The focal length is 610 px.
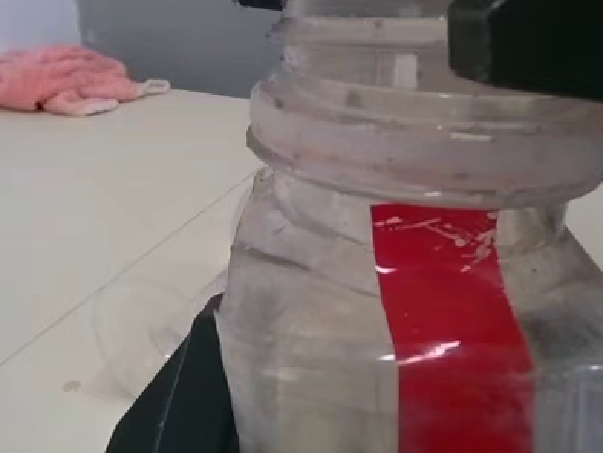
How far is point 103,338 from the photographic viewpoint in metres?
0.292

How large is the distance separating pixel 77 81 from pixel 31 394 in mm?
460

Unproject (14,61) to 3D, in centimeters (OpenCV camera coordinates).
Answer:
(-30.5, -17.5, 65.1)

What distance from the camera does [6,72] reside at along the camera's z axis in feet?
2.097

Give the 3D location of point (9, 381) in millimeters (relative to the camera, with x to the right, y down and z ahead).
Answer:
(-129, 69, 265)

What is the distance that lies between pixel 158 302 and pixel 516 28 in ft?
0.954

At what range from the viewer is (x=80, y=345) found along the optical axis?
289 millimetres

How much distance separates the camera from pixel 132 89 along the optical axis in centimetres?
68.5

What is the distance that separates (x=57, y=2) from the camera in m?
0.767

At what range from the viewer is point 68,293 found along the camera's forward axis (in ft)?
1.076

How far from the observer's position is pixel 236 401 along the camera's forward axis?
0.064 metres

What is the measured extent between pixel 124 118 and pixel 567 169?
612 mm

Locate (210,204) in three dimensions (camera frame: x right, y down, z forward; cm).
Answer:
(-6.5, -1.5, 43.6)

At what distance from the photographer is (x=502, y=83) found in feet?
0.174

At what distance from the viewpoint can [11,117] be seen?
62.1 cm
